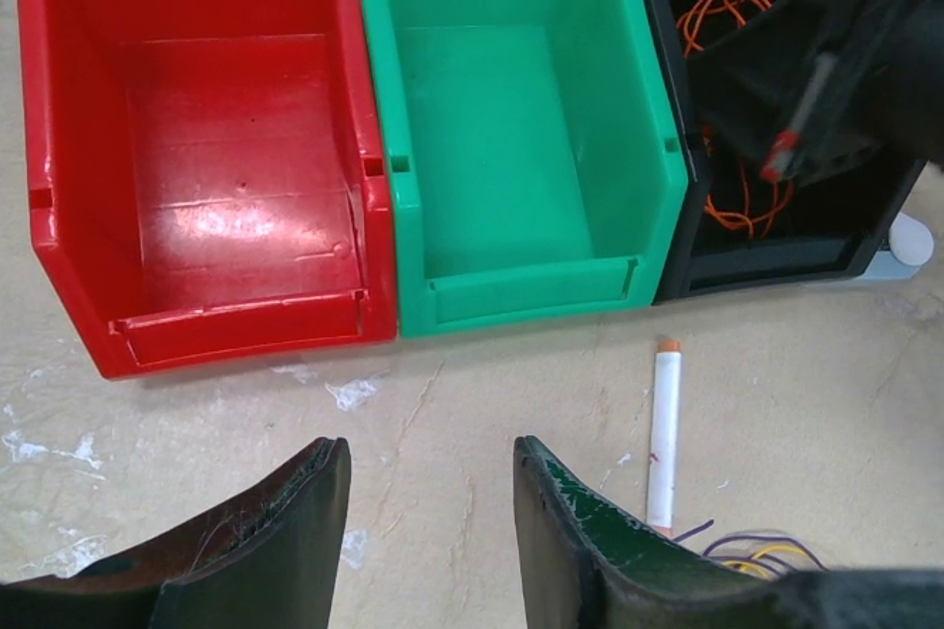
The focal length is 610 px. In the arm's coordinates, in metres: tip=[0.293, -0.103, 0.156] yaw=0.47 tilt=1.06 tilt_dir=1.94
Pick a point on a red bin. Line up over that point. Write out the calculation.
Red bin: pixel (211, 212)
Where the gripper would land: (388, 466)
Error right in the picture ≈ -0.089 m
Error up in the picture ≈ 0.117 m
Picture right, in the arm's axes = (cos(yaw), sin(yaw)) = (cos(0.47), sin(0.47)) = (0.892, 0.453)
Picture up, in the arm's axes = (-sin(yaw), cos(yaw)) = (-0.453, 0.892)
Move = error right × picture right + error up × picture up = -0.089 × (0.892, 0.453) + 0.117 × (-0.453, 0.892) = (-0.132, 0.064) m
Target = tip + move = (0.293, -0.103) + (-0.132, 0.064) = (0.161, -0.039) m
Distance to move = √((-0.132)² + 0.064²) = 0.147 m
Lined up before moving (within 0.02 m)? 0.147 ≥ 0.02, so no
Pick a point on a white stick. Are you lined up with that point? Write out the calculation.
White stick: pixel (667, 362)
Where the gripper would land: (388, 466)
Error right in the picture ≈ 0.138 m
Error up in the picture ≈ 0.053 m
Picture right, in the arm's axes = (cos(yaw), sin(yaw)) = (cos(0.47), sin(0.47)) = (0.892, 0.453)
Picture up, in the arm's axes = (-sin(yaw), cos(yaw)) = (-0.453, 0.892)
Move = error right × picture right + error up × picture up = 0.138 × (0.892, 0.453) + 0.053 × (-0.453, 0.892) = (0.099, 0.110) m
Target = tip + move = (0.293, -0.103) + (0.099, 0.110) = (0.392, 0.007) m
Distance to move = √(0.099² + 0.110²) = 0.148 m
Lined up (within 0.02 m)? 0.148 ≥ 0.02, so no
